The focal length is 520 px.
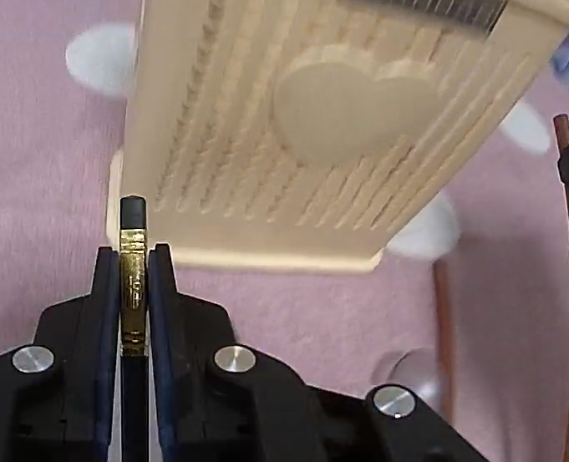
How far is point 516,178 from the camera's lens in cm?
34.8

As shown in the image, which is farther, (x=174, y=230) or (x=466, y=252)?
(x=466, y=252)

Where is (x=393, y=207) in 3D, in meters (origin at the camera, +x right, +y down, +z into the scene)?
(0.045, -0.008, 0.211)

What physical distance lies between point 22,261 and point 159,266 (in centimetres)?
11.0

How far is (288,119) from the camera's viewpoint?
15.2cm

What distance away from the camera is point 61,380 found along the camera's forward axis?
0.072 metres

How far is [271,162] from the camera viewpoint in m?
0.173

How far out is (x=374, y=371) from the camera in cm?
22.3

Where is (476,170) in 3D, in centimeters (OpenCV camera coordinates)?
(13.3, -3.4, 33.3)

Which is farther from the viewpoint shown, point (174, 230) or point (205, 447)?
point (174, 230)

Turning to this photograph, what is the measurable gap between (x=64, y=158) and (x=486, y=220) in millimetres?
250

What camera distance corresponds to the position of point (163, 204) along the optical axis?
0.608 feet

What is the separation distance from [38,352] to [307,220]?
0.142 metres

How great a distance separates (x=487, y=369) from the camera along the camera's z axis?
0.807ft

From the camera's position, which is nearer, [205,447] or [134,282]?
[205,447]

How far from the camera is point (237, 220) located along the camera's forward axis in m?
0.201

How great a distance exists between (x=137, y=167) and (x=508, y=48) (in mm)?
128
